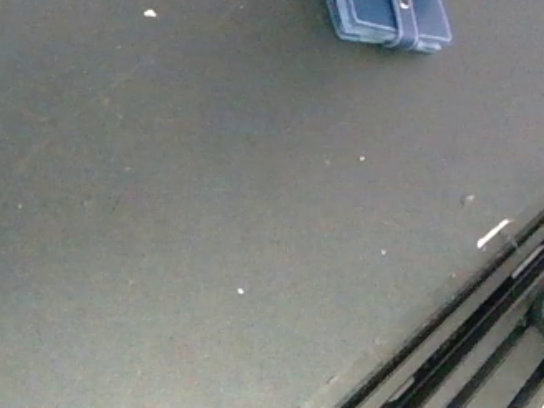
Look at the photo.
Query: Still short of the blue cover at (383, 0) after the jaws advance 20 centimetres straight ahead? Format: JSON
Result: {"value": true}
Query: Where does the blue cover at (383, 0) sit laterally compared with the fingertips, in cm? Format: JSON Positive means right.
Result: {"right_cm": 8.5}
